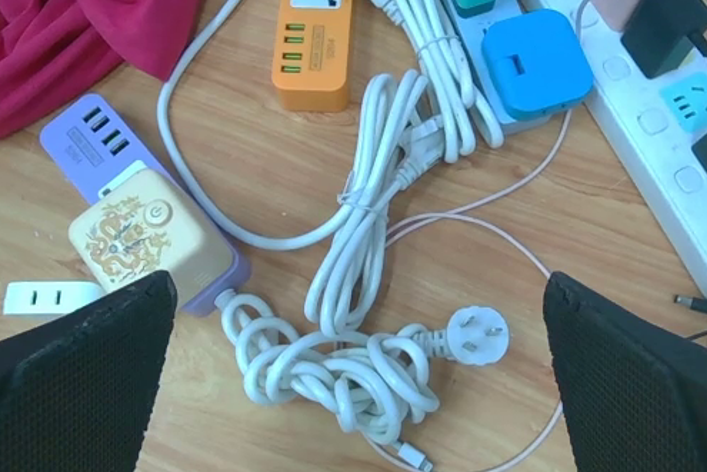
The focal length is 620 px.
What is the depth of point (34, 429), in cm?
9.1
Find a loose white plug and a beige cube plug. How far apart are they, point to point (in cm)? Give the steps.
Loose white plug: pixel (477, 335), depth ≈ 34.2 cm
Beige cube plug: pixel (132, 241), depth ≈ 30.7 cm
Difference in the image plane ≈ 18.6 cm
Depth difference = 34.2 - 30.7 = 3.5 cm
Total distance = √(difference in the image plane² + depth difference²) = √(18.6² + 3.5²) = 18.9 cm
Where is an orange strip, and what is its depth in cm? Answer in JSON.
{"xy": [313, 45], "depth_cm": 40.4}
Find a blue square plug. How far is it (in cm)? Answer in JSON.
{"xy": [536, 62], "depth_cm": 38.3}
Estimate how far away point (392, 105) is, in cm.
38.6
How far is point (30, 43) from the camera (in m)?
0.391
